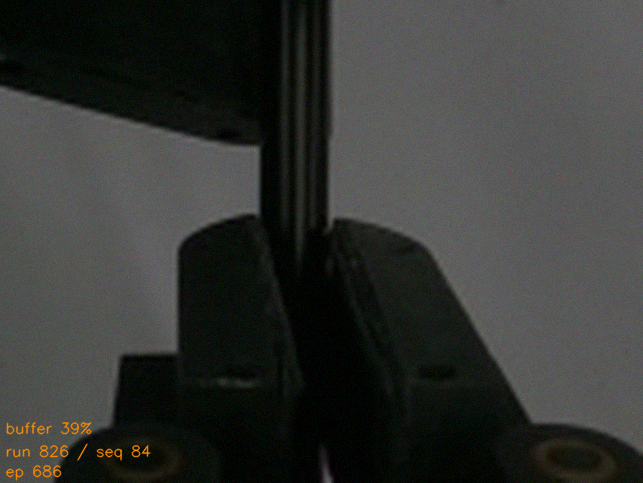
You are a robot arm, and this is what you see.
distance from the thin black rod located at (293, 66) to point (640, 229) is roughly 6.3 inches
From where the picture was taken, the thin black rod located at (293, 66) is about 3.5 inches away.
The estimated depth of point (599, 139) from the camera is 9.2 inches.
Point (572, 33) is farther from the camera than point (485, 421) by 6.5 inches.
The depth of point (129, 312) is 8.5 inches.
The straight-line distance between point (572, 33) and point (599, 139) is 1.0 inches.
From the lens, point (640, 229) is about 9.1 inches away.
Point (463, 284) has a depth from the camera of 8.9 inches.
